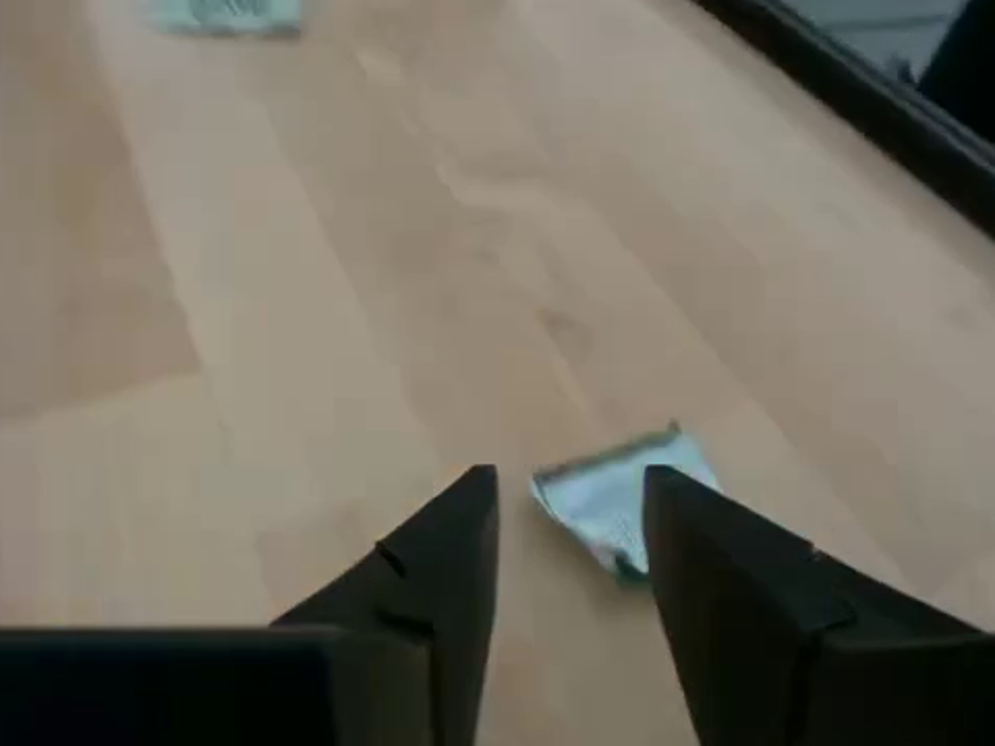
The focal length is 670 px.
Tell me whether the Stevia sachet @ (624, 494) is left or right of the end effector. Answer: Right
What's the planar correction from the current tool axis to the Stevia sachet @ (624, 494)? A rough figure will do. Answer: 0.02 meters to the right; 0.03 meters down
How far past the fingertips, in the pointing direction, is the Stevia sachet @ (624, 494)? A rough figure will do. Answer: 0.05 meters
